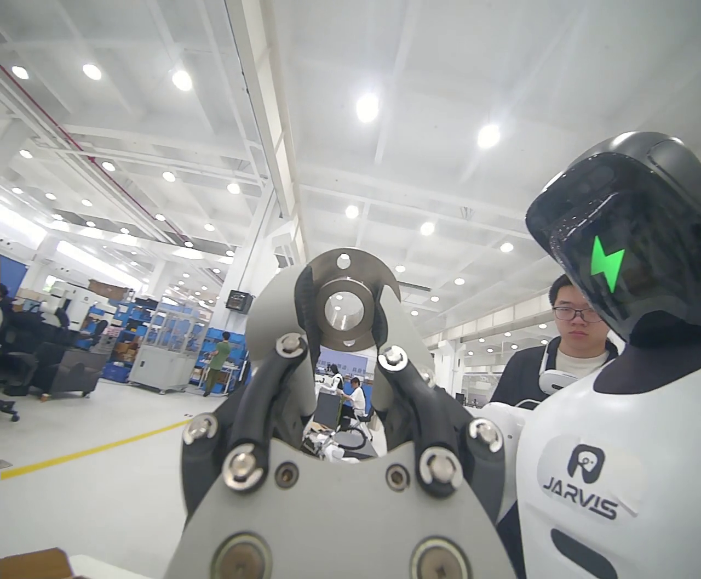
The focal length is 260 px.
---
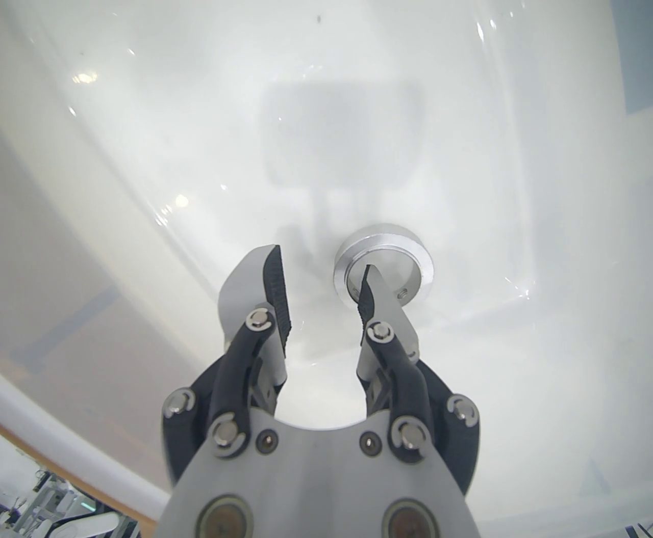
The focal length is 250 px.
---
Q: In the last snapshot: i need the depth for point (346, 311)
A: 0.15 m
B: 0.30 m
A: A: 0.15 m
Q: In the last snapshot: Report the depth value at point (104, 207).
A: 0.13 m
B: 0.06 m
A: A: 0.13 m
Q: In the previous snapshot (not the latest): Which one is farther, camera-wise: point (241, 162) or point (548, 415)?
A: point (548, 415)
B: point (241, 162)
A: B: point (241, 162)
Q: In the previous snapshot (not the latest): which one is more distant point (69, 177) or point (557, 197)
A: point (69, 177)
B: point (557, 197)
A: A: point (69, 177)
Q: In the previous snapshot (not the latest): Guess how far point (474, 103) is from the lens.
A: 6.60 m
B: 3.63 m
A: B: 3.63 m
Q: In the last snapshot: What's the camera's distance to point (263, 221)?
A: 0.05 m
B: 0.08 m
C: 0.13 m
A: C: 0.13 m
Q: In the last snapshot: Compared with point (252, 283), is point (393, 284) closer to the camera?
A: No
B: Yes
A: A: No
